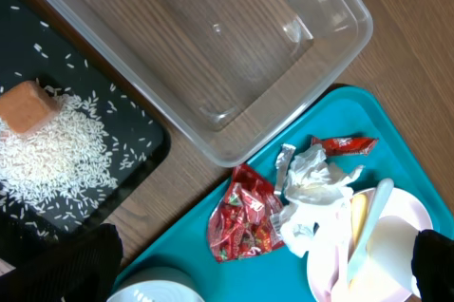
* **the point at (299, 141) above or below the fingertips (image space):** Above.
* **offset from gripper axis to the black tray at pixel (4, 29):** 9.4 in left; 1.3 in up.
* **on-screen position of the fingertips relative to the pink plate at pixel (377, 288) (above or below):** Above.
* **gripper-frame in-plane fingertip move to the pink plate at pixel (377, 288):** 6.0 in right; 12.1 in down.
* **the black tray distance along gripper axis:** 8.6 in.
